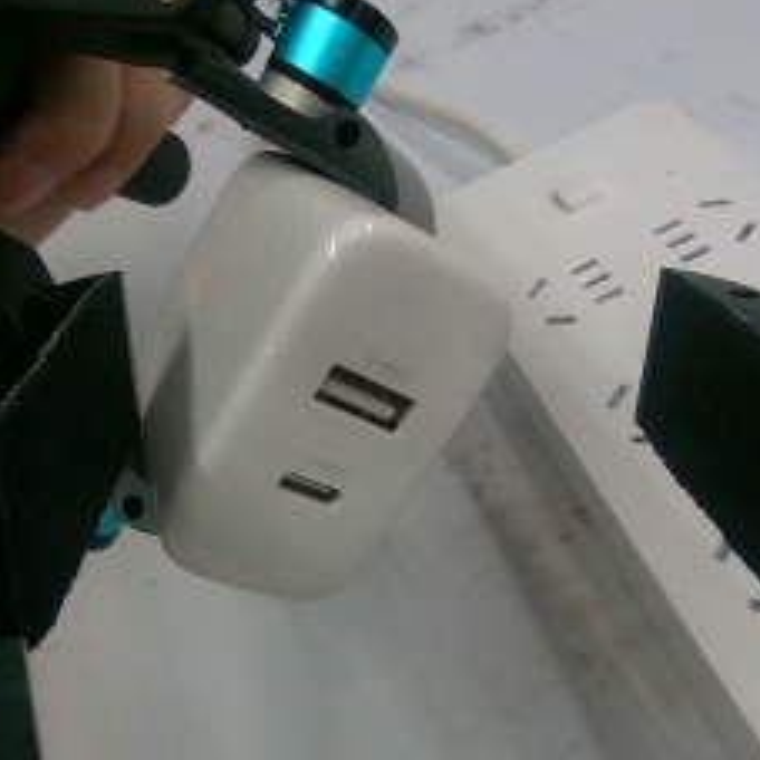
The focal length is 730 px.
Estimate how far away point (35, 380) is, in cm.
7.9
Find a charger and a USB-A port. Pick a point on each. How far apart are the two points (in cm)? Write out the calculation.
Charger: at (329, 339), depth: about 10.1 cm
USB-A port: at (349, 390), depth: about 10.4 cm
Gap across the image: about 0.8 cm
Depth gap = 10.4 - 10.1 = 0.3 cm
Total distance = sqrt(gap across the image^2 + depth gap^2) = sqrt(0.8^2 + 0.3^2) = 0.9 cm
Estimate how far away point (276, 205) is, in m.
0.105
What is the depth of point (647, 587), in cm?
15.7
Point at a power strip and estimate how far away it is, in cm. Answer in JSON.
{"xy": [634, 199], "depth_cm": 21.1}
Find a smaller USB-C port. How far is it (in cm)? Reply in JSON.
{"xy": [299, 483], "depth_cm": 11.0}
